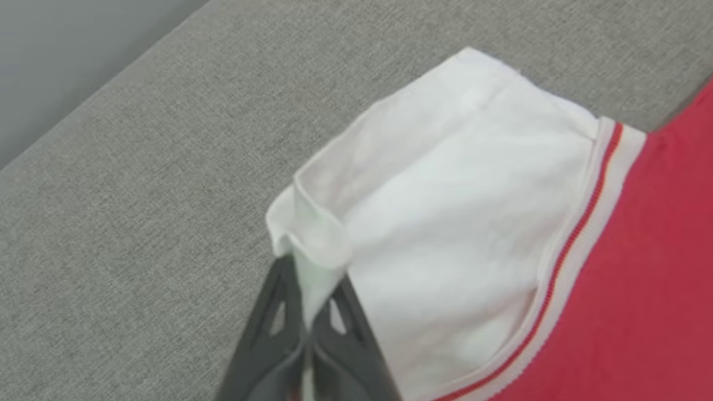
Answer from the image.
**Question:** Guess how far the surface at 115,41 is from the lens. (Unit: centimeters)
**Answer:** approximately 45.4 centimeters

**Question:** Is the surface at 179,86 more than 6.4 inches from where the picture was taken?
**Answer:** yes

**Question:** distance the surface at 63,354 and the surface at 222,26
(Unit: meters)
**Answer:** approximately 0.179 meters

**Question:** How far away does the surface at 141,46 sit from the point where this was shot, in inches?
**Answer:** approximately 18.7 inches

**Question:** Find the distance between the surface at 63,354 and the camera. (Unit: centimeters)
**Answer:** approximately 18.9 centimeters

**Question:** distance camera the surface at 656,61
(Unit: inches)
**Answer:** approximately 9.0 inches

